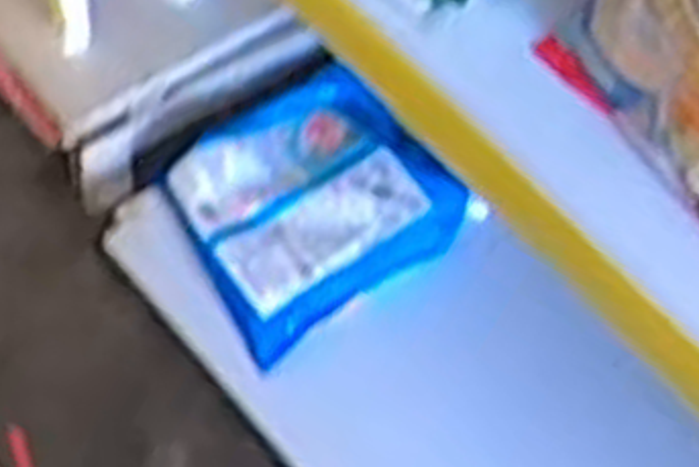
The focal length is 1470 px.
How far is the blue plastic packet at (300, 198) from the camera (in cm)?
154.0
